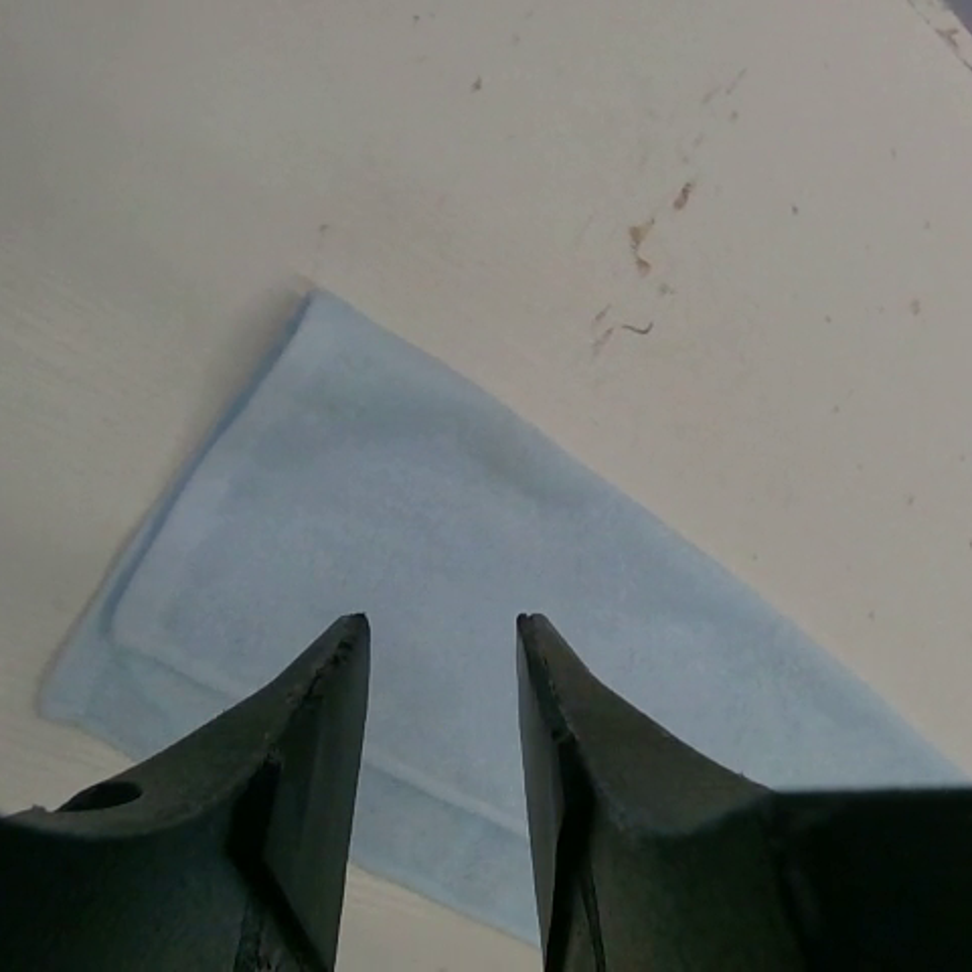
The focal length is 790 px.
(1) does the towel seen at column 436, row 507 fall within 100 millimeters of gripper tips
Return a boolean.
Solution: False
